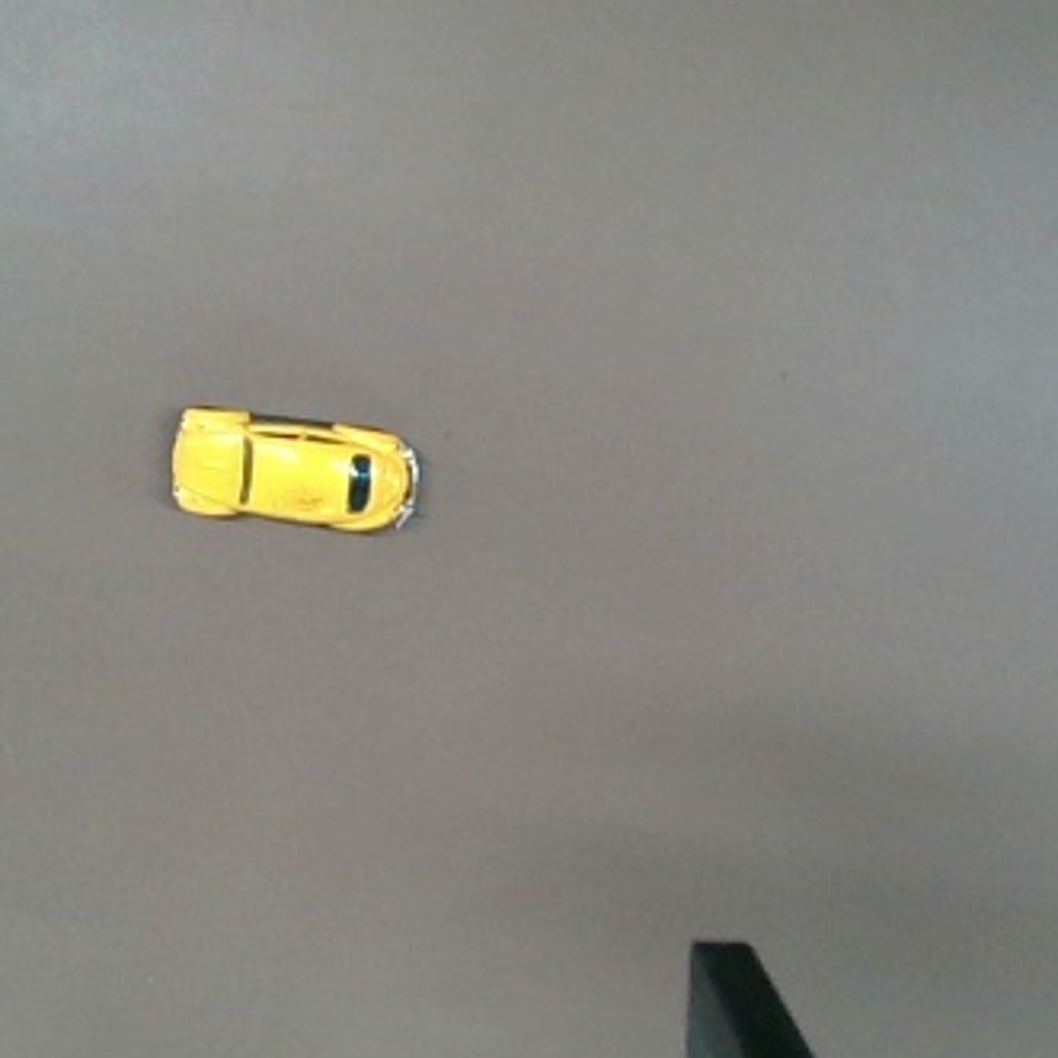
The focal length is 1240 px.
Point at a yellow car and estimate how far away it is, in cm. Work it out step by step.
Pixel: (241, 465)
Edge pixels: (172, 458), (417, 483)
Size in pixels = √((417 - 172)² + (483 - 458)²) = 246 px
Physical size ≈ 10.9 cm
Depth = focal length × physical size / size in pixels = 1240 × 10.9 / 246 = 54.9 cm
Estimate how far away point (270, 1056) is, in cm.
61.6
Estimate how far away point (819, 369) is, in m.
0.564
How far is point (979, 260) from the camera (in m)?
0.555
